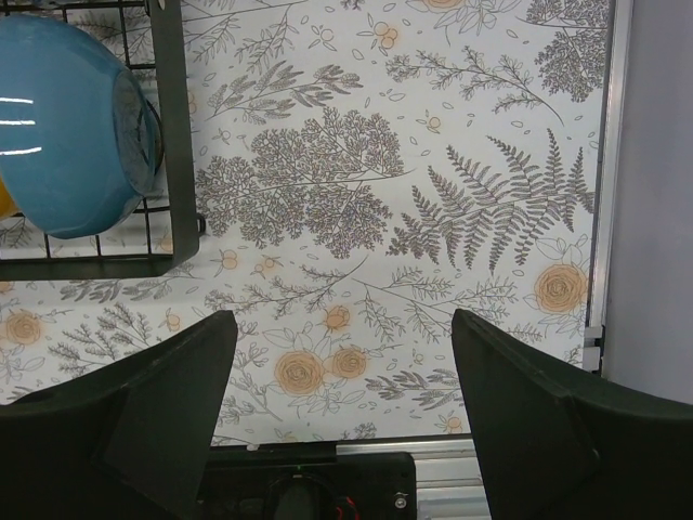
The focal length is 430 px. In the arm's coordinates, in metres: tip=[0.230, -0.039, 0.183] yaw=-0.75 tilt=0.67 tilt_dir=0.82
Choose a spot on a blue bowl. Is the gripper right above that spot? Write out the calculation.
Blue bowl: at (78, 156)
Going straight down, the gripper lands at: (345, 243)
Offset right in the picture ≈ -0.129 m
Offset up in the picture ≈ 0.059 m
Picture right, in the arm's axes = (cos(yaw), sin(yaw)) = (cos(-0.75), sin(-0.75)) = (0.732, -0.682)
Picture up, in the arm's axes = (-sin(yaw), cos(yaw)) = (0.682, 0.732)
Move = offset right × picture right + offset up × picture up = -0.129 × (0.732, -0.682) + 0.059 × (0.682, 0.732) = (-0.054, 0.131) m
New position = tip + move = (0.230, -0.039) + (-0.054, 0.131) = (0.176, 0.092) m
Length of the move = √((-0.054)² + 0.131²) = 0.142 m
Lined up (within 0.02 m)? 0.142 ≥ 0.02, so no
